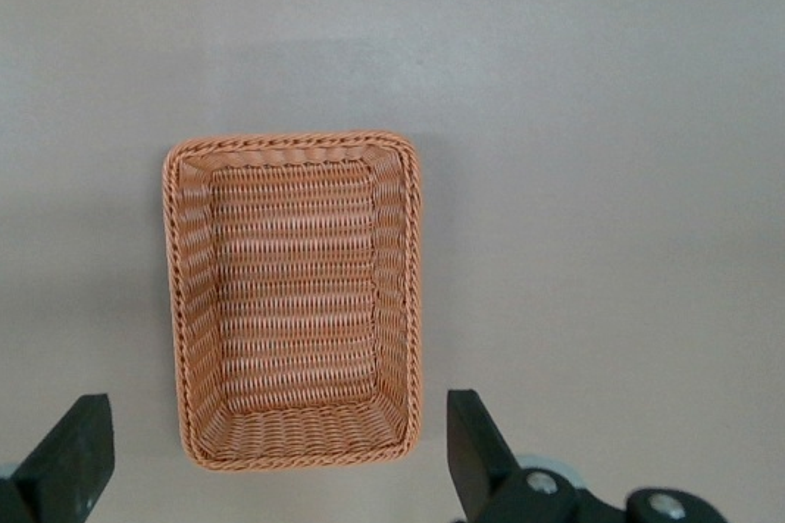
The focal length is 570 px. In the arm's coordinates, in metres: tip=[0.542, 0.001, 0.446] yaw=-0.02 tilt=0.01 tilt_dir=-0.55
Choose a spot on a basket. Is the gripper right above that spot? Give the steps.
Basket: at (293, 228)
Going straight down, the gripper lands at: (300, 201)
Error right in the image: about -0.007 m
Error up in the image: about -0.029 m
Image right, in the arm's axes = (cos(yaw), sin(yaw)) = (cos(-0.02), sin(-0.02)) = (1.000, -0.020)
Image up, in the arm's axes = (-sin(yaw), cos(yaw)) = (0.020, 1.000)
Move = error right * image right + error up * image up = -0.007 * (1.000, -0.020) + (-0.029) * (0.020, 1.000) = (-0.008, -0.029) m
New position = tip + move = (0.542, 0.001) + (-0.008, -0.029) = (0.534, -0.028) m
Length of the move = sqrt((-0.008)^2 + (-0.029)^2) = 0.030 m
Lined up (within 0.02 m)? 0.030 >= 0.02, so no
